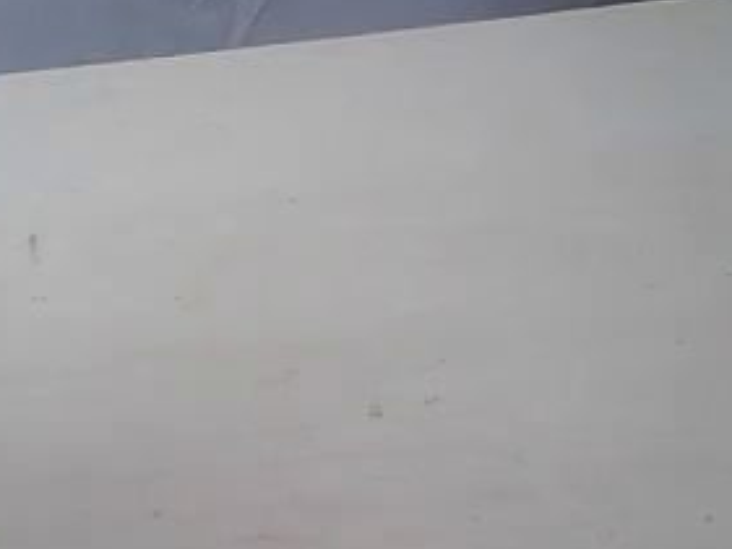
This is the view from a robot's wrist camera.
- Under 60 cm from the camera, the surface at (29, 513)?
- Yep.
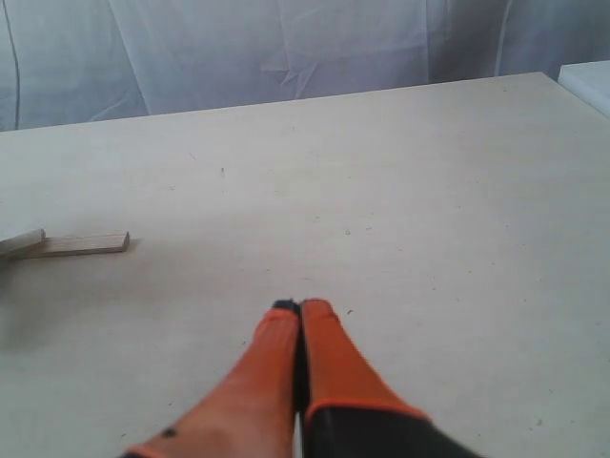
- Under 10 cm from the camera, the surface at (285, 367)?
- Yep.
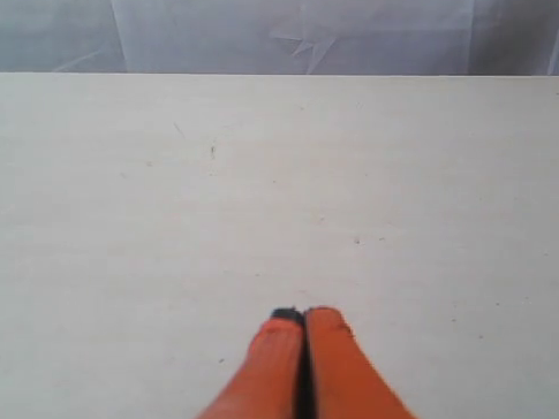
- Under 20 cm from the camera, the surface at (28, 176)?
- Nope.
